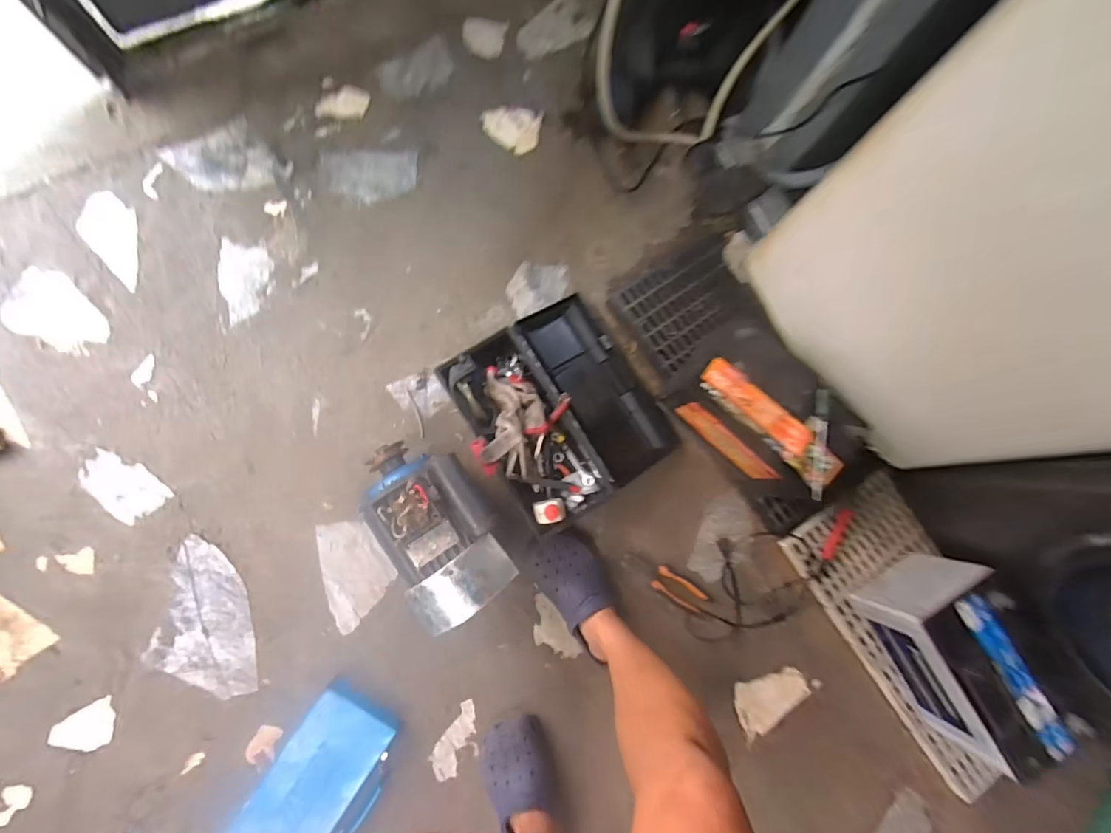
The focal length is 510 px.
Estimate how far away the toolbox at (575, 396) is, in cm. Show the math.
Edges: (496, 332), (608, 495)
Real size ≈ 38.0 cm
Size in the image = sqrt((608 - 496)^2 + (495 - 332)^2) = 198 px
Distance from the camera = focal length * real size / size in the image = 510 * 38.0 / 198 = 97.9 cm
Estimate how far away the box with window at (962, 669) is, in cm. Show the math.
Edges: (904, 557), (1040, 774)
Real size ≈ 46.2 cm
Size in the image = sqrt((1040 - 904)^2 + (774 - 557)^2) = 256 px
Distance from the camera = focal length * real size / size in the image = 510 * 46.2 / 256 = 92.0 cm
